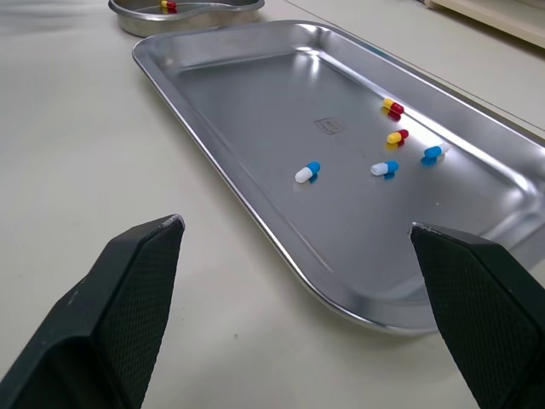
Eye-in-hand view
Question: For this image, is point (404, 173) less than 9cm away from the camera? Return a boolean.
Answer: false

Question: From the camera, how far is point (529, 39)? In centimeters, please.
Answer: 42.1

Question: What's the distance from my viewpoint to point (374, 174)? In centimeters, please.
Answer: 21.7

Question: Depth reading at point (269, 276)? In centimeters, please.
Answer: 15.8

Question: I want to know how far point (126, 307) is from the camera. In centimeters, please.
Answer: 6.3

